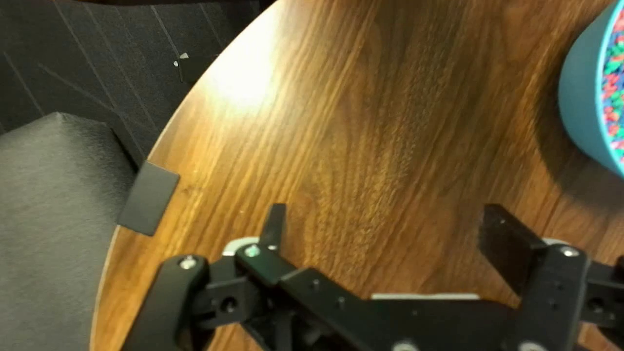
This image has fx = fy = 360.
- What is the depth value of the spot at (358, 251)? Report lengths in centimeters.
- 28.8 cm
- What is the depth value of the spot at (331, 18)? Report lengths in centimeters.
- 26.4 cm
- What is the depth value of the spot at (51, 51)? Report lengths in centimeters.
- 109.8 cm
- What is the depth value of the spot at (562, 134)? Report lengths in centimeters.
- 30.5 cm
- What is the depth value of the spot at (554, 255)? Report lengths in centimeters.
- 11.4 cm
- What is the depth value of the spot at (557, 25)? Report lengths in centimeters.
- 29.2 cm
